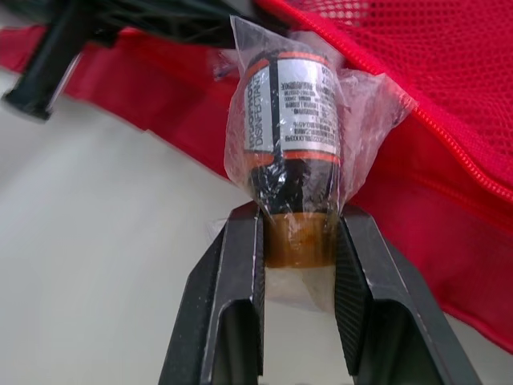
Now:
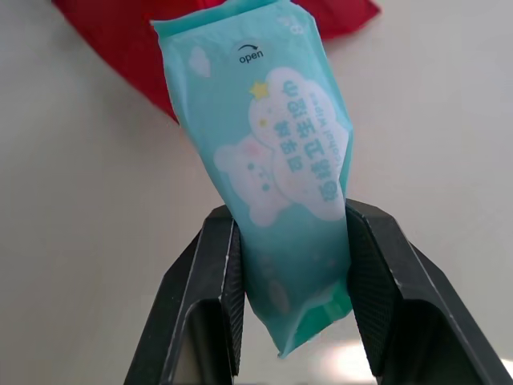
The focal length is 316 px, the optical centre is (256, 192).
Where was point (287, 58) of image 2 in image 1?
moved
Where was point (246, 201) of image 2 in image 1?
moved
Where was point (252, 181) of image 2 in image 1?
moved
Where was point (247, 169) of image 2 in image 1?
moved
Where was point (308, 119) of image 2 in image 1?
moved
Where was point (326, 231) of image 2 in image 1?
moved
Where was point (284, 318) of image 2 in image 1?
moved
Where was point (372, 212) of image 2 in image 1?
on the gripper
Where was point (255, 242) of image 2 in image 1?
moved
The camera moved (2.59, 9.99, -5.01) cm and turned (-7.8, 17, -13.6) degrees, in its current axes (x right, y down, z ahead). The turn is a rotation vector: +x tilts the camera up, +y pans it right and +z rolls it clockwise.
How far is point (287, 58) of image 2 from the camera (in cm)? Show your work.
In image 1: it moved, so can't triangulate
Depth ≈ 8.1 cm
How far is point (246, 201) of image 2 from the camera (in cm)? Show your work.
In image 1: it moved, so can't triangulate
Depth ≈ 7.6 cm
